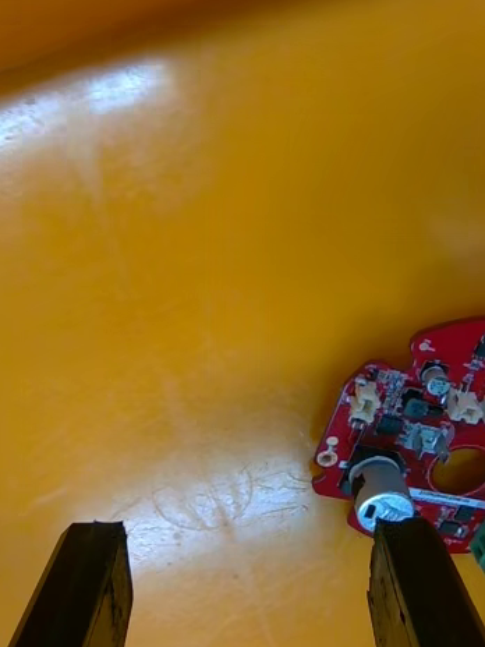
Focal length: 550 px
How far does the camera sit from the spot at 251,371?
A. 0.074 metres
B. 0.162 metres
B.
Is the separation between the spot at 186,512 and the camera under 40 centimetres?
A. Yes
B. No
A.
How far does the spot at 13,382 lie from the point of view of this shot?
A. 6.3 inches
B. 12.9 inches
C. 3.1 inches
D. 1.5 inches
A.
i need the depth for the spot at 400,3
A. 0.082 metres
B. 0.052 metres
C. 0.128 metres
C.
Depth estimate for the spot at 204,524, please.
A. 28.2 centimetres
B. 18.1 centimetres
B.
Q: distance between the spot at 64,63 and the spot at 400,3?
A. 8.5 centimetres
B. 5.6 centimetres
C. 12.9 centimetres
A.
